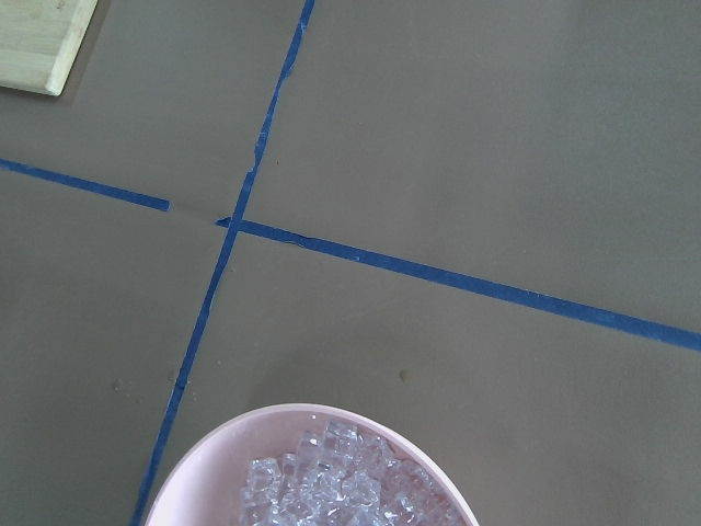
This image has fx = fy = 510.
**Question:** The point at (233,204) or the point at (665,132), farther from camera?
1) the point at (665,132) 2) the point at (233,204)
**Answer:** 2

**Question:** Guess how far the ice at (341,487) is from the lens.
1) 0.31 m 2) 0.47 m
**Answer:** 1

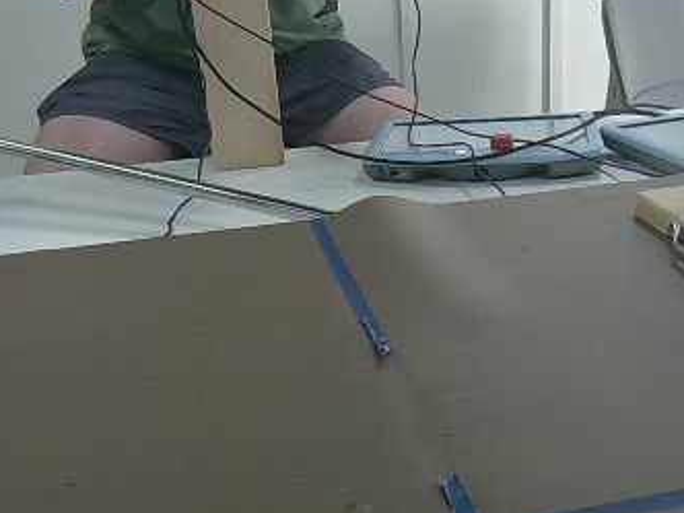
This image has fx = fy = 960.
**Question:** The point at (248,435) or the point at (639,25), farther from camera?
1) the point at (639,25) 2) the point at (248,435)
**Answer:** 1

**Question:** Guess how far the point at (260,60) is from the lens.
1) 0.80 m 2) 1.26 m
**Answer:** 2

